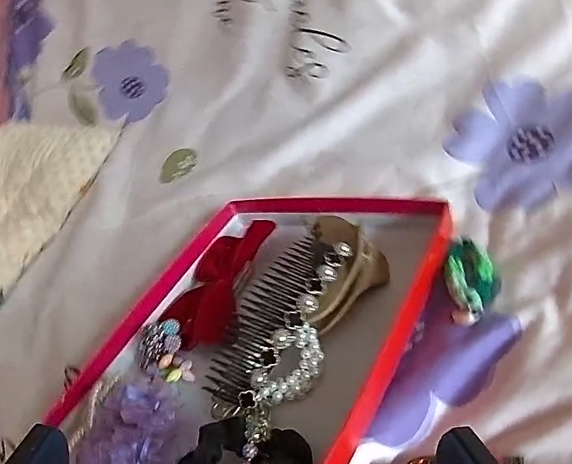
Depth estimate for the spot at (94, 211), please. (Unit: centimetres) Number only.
56.9
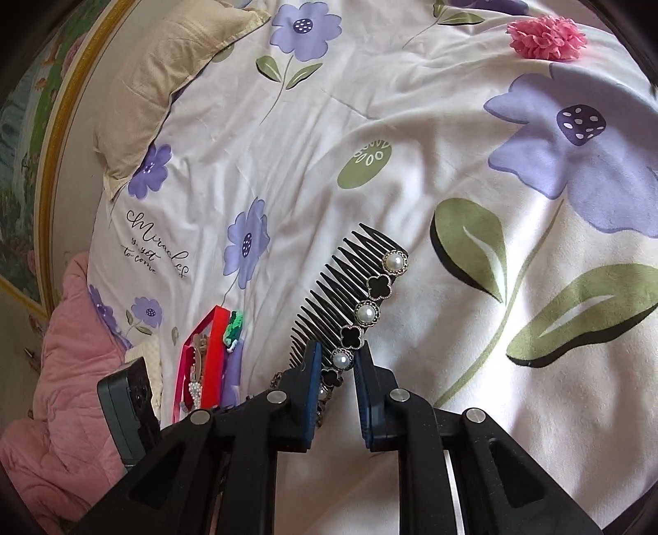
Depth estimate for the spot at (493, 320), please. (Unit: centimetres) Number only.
9.1
